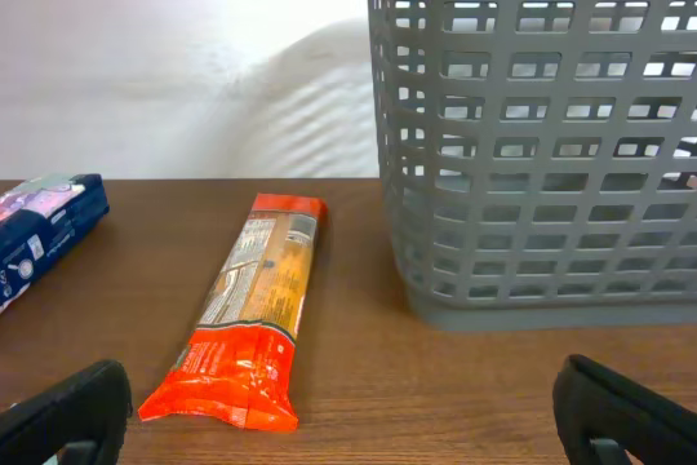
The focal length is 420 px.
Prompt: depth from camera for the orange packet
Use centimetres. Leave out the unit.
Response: 26.3

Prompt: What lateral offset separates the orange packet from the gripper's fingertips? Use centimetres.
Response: left 7.8

